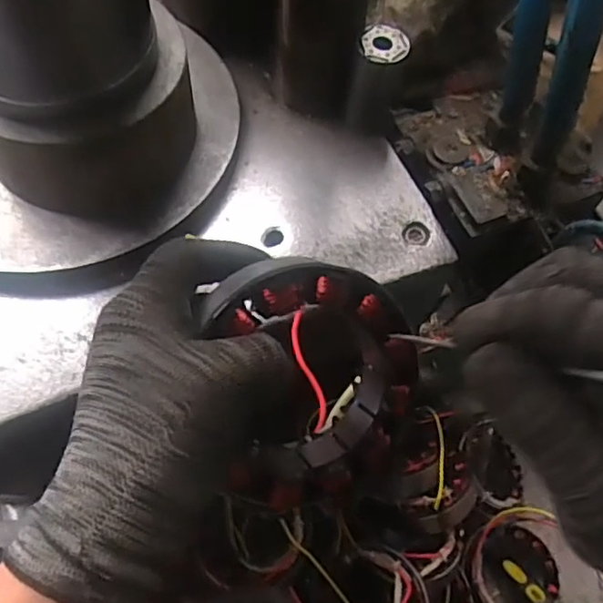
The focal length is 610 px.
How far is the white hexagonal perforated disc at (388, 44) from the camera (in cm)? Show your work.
Edges: (359, 44), (411, 44)
Actual size: about 3.6 cm
Size in pixels = 411 - 359 = 52 px
Depth = focal length * actual size / size in pixels = 610 * 3.6 / 52 = 42.2 cm
